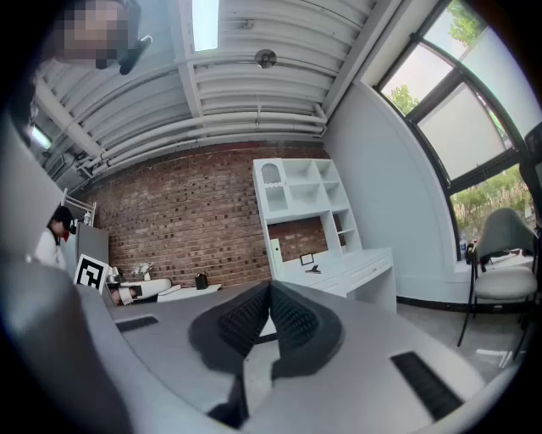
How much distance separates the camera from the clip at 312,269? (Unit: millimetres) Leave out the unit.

924

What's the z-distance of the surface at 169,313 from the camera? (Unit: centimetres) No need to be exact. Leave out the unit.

4

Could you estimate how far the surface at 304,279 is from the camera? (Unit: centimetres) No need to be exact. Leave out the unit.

83

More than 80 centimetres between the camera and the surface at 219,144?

Yes

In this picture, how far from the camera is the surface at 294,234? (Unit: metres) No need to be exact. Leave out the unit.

1.47

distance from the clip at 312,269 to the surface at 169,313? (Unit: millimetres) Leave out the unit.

1013

